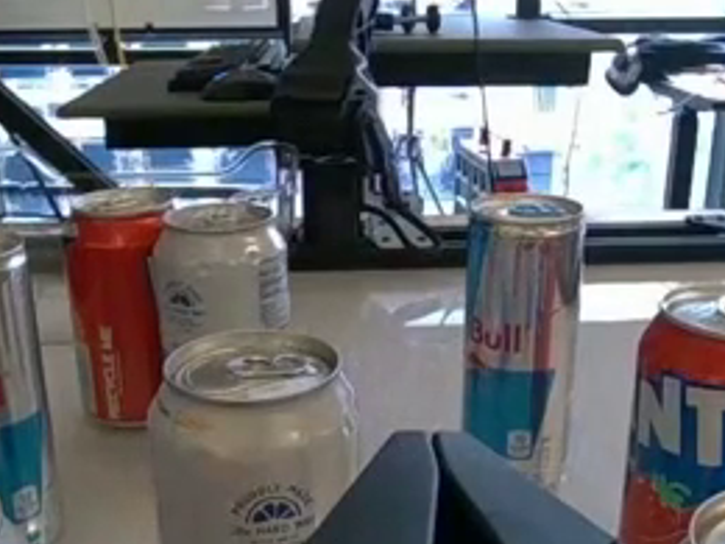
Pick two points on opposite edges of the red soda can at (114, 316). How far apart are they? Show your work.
Physical span ≈ 12.5 cm
Opposite edges: (111, 422), (119, 188)
Span in pixels = √((119 - 111)² + (422 - 188)²) = 234 px
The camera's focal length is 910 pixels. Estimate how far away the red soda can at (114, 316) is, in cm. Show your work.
Depth = focal length × physical span / span in pixels = 910 × 12.5 / 234 = 48.6 cm
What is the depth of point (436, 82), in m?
1.27
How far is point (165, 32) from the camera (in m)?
2.91
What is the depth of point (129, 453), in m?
0.46
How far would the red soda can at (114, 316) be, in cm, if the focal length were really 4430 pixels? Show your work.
Depth = focal length × physical span / span in pixels = 4430 × 12.5 / 234 = 236.6 cm
